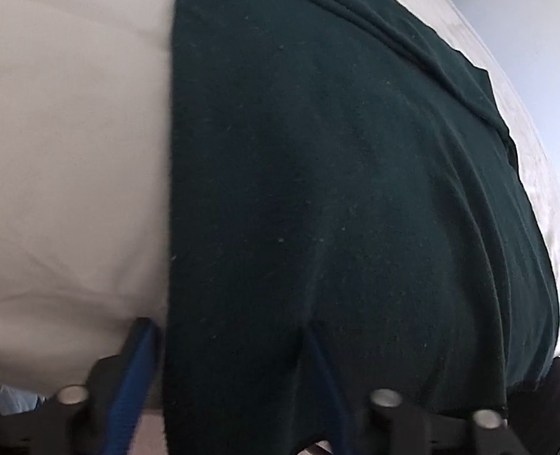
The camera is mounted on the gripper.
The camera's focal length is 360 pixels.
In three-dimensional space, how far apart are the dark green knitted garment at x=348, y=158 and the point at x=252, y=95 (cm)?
About 5.6 centimeters
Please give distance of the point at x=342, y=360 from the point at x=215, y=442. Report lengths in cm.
About 5.1 centimeters
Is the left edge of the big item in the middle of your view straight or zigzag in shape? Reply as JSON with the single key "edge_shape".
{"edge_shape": "straight"}
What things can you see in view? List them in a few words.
dark green garment, beige surface, gripper fingers
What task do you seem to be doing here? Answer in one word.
folding
